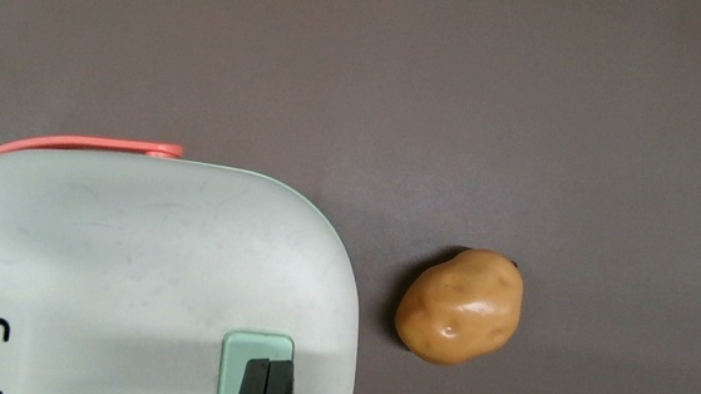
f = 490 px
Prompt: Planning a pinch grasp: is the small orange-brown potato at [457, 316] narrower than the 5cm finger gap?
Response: No.

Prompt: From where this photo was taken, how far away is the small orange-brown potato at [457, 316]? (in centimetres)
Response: The camera is separated from the small orange-brown potato at [457, 316] by 31cm.

